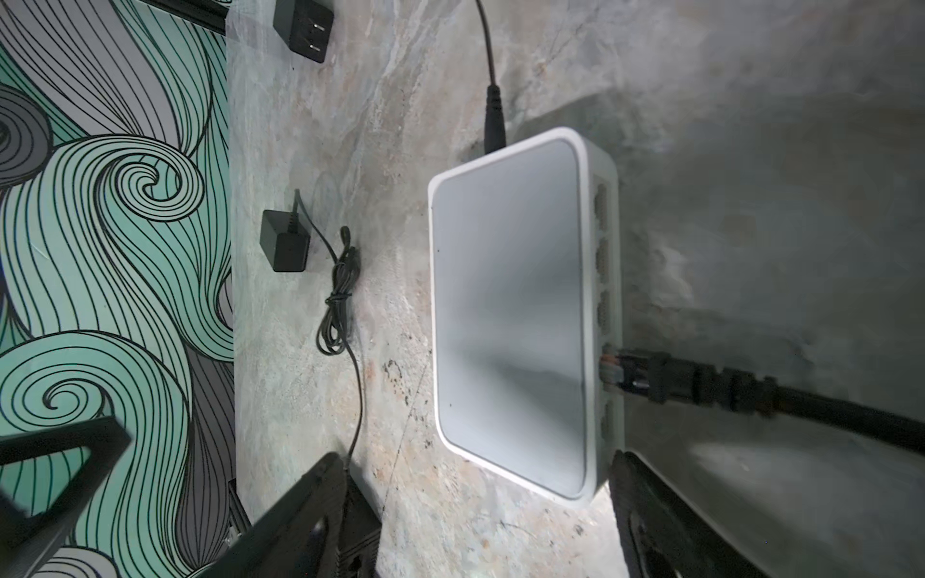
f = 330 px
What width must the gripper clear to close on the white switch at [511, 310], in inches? about 2.7 in
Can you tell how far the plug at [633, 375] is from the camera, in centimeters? about 8.7 cm
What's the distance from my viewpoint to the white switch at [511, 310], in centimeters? about 10.4 cm
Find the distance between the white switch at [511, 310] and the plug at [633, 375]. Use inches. about 1.5 in
